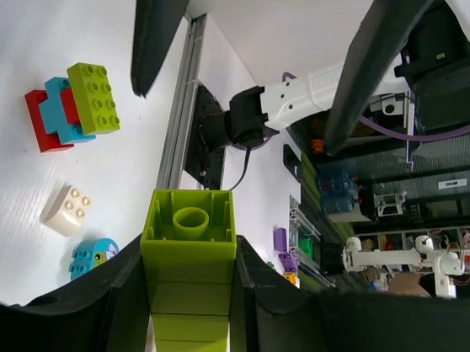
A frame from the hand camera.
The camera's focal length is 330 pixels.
How wide does the cream lego at pixel column 67, row 210 measure? 38 mm.
Not the pixel distance, the real one: how far is the teal-and-pink lego at pixel column 93, row 257 from the cream lego at pixel column 67, row 210? 58 mm.
